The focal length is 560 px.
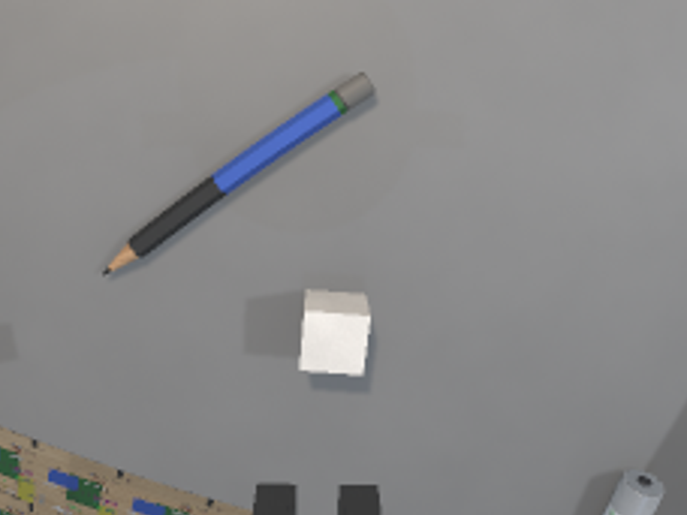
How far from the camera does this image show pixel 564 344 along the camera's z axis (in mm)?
245

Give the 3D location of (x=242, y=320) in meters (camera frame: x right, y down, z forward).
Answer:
(-0.043, 0.027, 0.236)

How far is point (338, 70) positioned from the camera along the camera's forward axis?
21.0 cm

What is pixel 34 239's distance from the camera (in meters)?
0.221

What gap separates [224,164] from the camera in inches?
8.57

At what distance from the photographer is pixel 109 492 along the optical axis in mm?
1191

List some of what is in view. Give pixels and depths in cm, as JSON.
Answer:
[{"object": "block", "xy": [335, 332], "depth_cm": 21.2}, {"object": "pencil", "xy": [245, 167], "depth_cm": 20.9}]

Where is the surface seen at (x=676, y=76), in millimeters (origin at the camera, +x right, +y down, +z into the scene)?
(147, -84, 213)

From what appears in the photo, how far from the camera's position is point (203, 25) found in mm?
203

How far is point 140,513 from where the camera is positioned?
1210 millimetres

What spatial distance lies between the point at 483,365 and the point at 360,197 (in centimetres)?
9.4

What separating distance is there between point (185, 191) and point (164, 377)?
8.6 cm

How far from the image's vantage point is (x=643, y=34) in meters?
0.208
